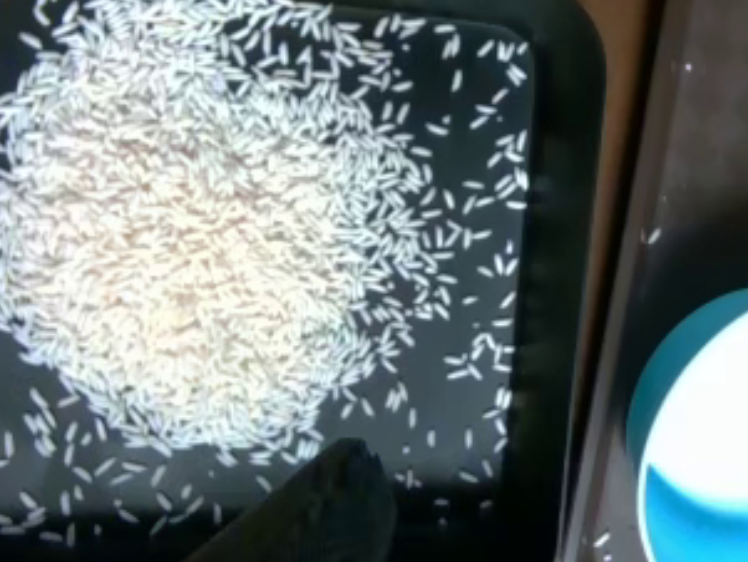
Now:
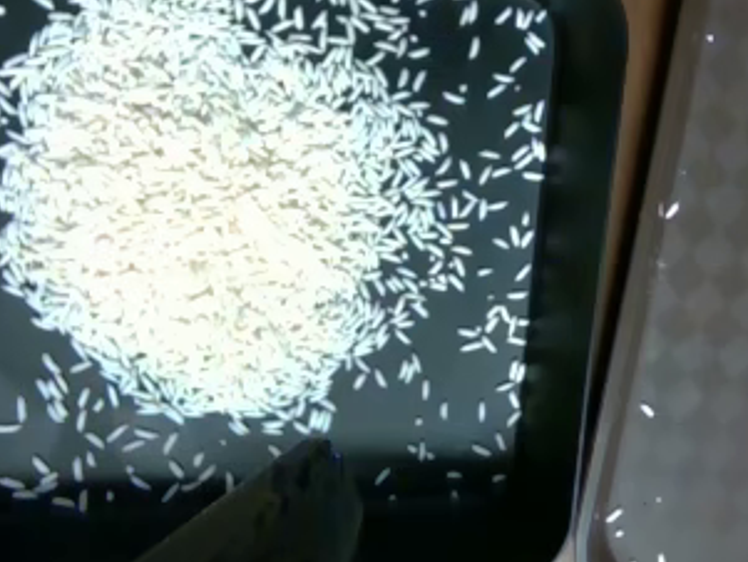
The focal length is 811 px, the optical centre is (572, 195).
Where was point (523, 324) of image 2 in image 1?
[508, 351]
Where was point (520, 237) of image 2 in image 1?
[504, 265]
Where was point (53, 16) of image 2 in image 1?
[41, 55]
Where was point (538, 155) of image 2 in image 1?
[520, 184]
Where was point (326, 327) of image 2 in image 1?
[313, 357]
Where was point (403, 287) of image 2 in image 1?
[389, 316]
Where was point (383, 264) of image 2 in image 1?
[370, 294]
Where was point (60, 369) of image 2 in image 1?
[48, 403]
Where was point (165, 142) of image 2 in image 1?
[152, 178]
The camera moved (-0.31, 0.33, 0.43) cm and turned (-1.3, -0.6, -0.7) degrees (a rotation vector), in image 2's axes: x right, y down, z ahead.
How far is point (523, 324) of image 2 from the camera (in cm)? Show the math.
In image 1: (508, 351)
Lens distortion: small
Corrected for the turn = (508, 351) rotated by (1.3, 0.6, 0.7) degrees = (515, 331)
Shift in x = 515 - 523 = -8 px, too small to triangulate
Depth ≈ 26.3 cm
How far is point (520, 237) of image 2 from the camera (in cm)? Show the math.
In image 1: (504, 265)
Lens distortion: small
Corrected for the turn = (504, 265) rotated by (1.3, 0.6, 0.7) degrees = (512, 246)
Shift in y = 246 - 237 = 9 px, too small to triangulate
Depth ≈ 25.8 cm
